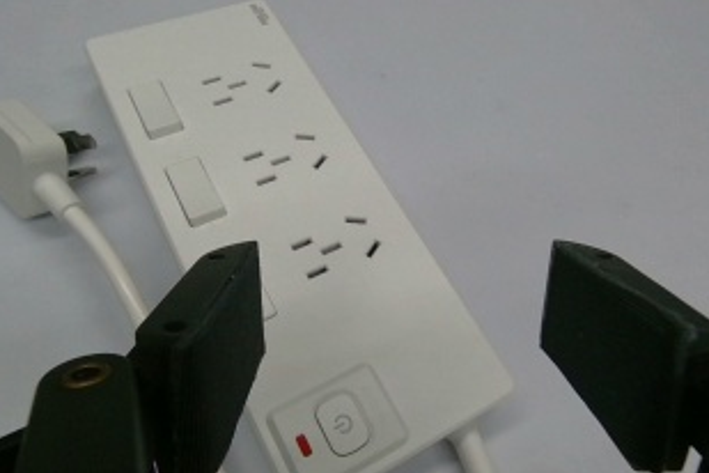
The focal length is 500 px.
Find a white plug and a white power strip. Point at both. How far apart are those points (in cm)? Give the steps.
White plug: at (21, 152), depth ≈ 17.4 cm
White power strip: at (384, 373), depth ≈ 16.8 cm
Offset across the image ≈ 14.8 cm
Depth offset = 17.4 − 16.8 = 0.6 cm
Straight-line distance = √(offset across the image² + depth offset²) = √(14.8² + 0.6²) = 14.8 cm
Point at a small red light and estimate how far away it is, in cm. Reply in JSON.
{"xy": [301, 439], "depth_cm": 15.3}
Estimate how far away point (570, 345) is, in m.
0.098
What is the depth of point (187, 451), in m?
0.073
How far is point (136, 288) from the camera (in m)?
0.171
